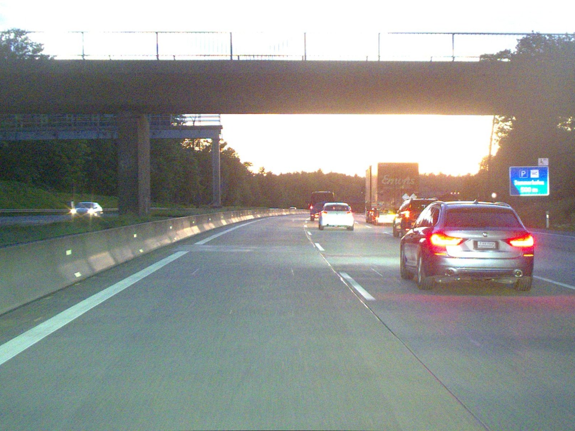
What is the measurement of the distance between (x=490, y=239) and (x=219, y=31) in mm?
27230

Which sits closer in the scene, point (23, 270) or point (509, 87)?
point (23, 270)

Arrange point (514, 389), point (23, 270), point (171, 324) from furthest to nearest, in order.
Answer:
point (23, 270)
point (171, 324)
point (514, 389)

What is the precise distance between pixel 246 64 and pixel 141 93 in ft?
14.1

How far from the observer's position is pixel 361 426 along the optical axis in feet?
26.2

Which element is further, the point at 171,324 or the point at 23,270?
the point at 23,270

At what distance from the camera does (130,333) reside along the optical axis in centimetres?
1331

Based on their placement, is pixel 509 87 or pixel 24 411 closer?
pixel 24 411

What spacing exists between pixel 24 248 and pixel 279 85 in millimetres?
28559

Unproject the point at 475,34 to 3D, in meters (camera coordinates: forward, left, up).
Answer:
(43.69, -6.66, 6.36)

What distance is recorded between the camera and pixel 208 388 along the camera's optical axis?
374 inches

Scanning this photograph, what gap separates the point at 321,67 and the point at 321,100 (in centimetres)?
185

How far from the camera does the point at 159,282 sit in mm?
20737

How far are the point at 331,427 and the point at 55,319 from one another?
285 inches

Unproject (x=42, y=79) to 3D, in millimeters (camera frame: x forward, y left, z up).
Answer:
(45158, 8999, 4964)

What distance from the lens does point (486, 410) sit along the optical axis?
8.71 meters

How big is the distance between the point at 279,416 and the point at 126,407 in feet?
3.66

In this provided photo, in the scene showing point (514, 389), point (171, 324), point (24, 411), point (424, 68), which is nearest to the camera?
point (24, 411)

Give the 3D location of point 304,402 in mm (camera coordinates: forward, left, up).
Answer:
(8835, -124, -1332)

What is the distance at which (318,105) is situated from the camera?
47192 millimetres

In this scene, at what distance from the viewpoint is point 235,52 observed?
165ft

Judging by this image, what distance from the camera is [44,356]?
11300mm

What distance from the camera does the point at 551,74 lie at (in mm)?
44330
